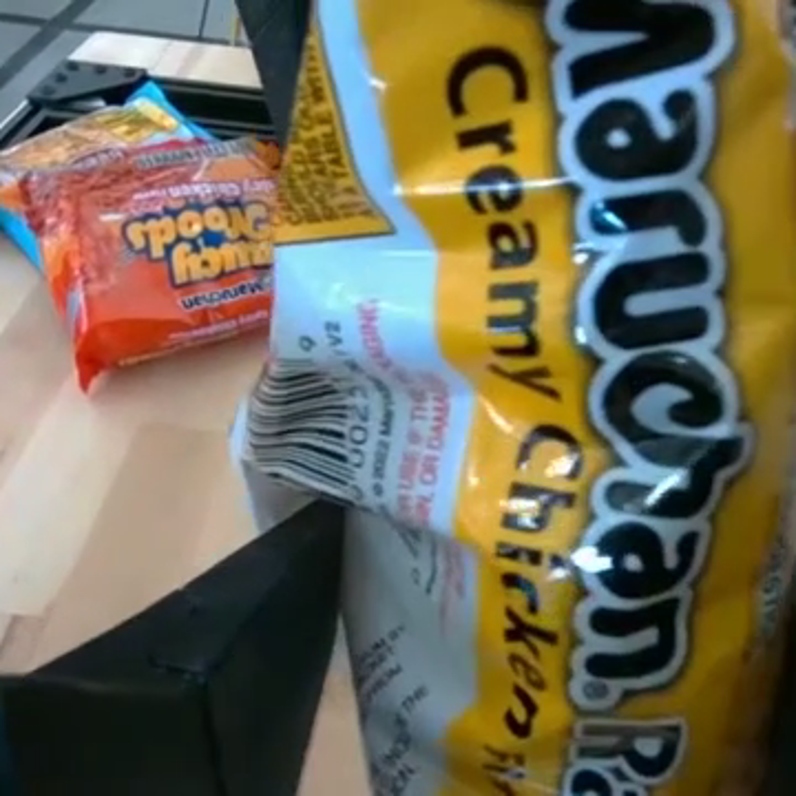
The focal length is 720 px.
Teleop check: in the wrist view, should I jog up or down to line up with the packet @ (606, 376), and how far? 1.4 inches up.
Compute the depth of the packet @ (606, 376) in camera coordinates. Approx. 2.6 inches.
